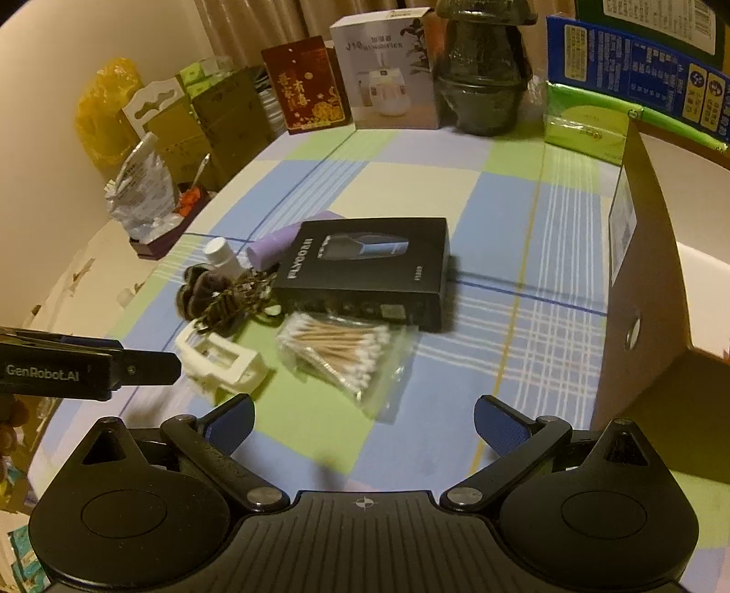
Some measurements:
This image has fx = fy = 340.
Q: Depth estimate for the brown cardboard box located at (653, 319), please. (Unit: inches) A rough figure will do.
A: 5 in.
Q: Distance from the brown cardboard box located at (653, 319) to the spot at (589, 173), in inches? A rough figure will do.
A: 12 in.
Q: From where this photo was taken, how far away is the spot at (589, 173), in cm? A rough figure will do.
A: 32 cm.
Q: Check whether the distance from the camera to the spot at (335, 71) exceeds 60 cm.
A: No.
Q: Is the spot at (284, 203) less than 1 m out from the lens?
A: Yes.
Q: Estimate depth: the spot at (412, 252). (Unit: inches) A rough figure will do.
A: 9 in.
